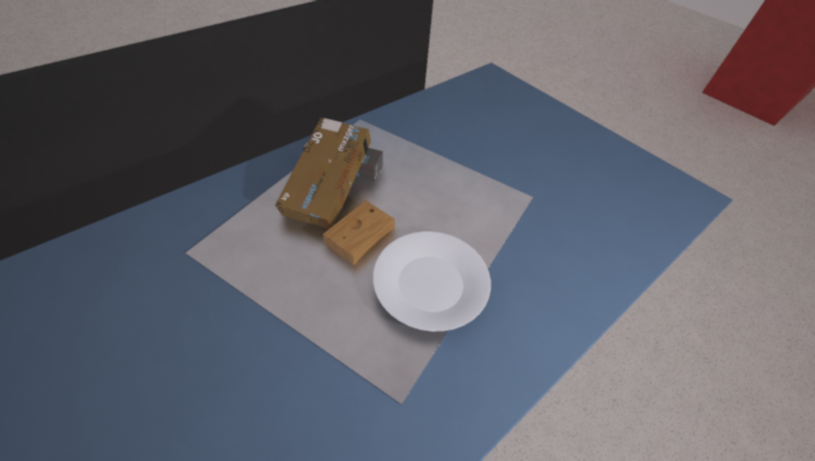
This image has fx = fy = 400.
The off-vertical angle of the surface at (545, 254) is 90°.
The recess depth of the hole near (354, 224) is 0.004 metres.
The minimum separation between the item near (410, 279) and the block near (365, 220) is 0.024 metres.
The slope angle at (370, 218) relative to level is 0°.
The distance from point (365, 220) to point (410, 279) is 0.118 metres.
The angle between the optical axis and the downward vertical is 40°.
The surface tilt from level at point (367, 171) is 90°.
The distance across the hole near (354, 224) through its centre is 0.022 metres.
